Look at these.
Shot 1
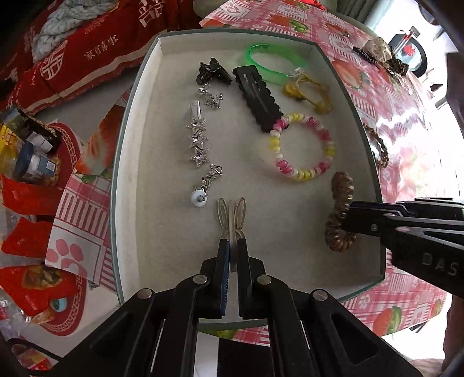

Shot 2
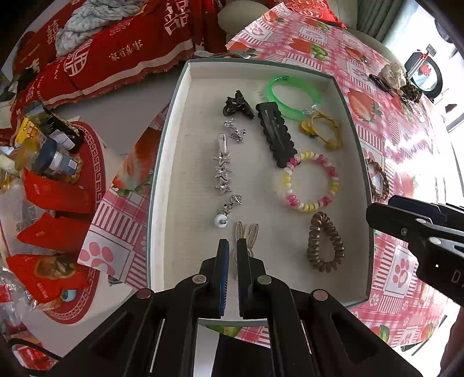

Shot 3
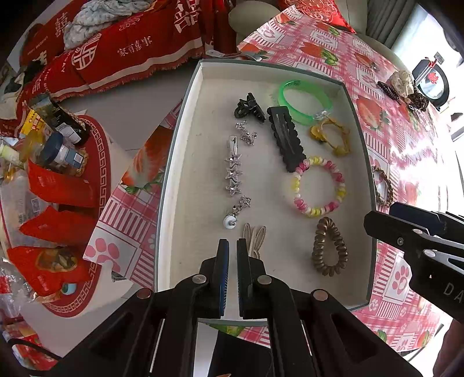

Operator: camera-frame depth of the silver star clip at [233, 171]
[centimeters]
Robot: 17.4 cm
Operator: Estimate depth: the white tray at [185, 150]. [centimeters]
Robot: 18.6 cm
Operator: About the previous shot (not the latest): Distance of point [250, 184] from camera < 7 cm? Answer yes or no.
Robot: No
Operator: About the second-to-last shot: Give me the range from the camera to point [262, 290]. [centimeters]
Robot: 7.2 cm
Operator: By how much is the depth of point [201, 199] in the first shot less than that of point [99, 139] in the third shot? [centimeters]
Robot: 29.1 cm
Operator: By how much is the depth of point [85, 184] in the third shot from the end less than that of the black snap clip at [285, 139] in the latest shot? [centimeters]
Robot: 6.6 cm
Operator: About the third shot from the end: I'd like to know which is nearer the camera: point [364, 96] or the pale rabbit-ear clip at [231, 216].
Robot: The pale rabbit-ear clip at [231, 216]
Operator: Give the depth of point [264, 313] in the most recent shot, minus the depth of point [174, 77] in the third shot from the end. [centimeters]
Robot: -9.2 cm
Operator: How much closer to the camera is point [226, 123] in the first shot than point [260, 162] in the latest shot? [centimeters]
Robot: 3.5 cm
